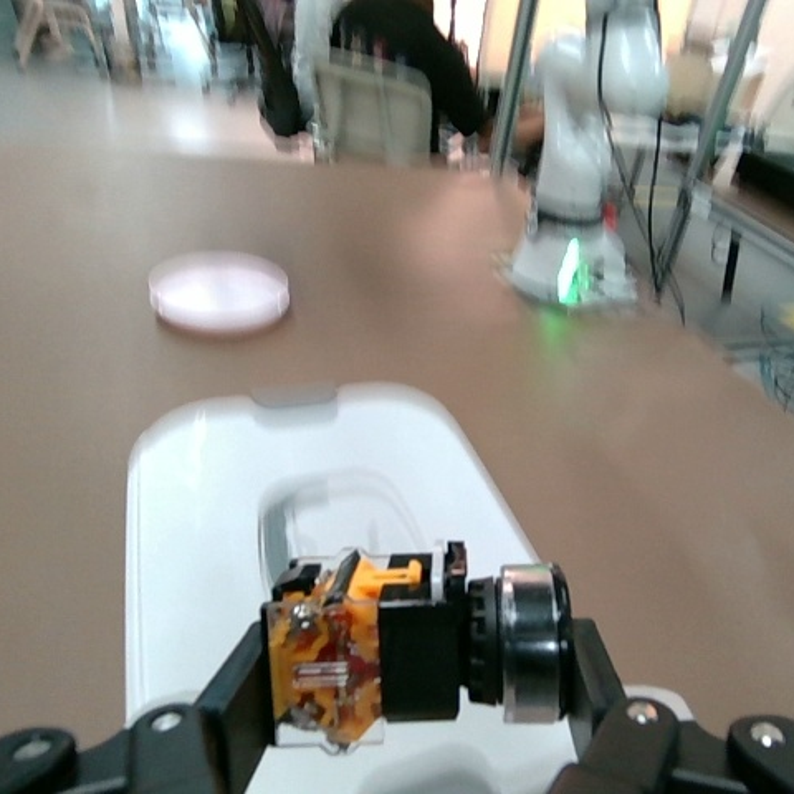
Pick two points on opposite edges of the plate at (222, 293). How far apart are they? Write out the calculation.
True size ≈ 18.3 cm
Edges: (151, 293), (288, 293)
Size in the image = 288 - 151 = 137 px
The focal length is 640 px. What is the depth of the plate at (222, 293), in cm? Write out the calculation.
Distance = focal length * true size / size in the image = 640 * 18.3 / 137 = 85.5 cm
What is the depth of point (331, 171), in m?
1.524
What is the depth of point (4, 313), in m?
0.822
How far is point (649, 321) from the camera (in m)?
1.107
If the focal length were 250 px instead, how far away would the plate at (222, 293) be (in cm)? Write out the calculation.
Distance = focal length * true size / size in the image = 250 * 18.3 / 137 = 33.4 cm
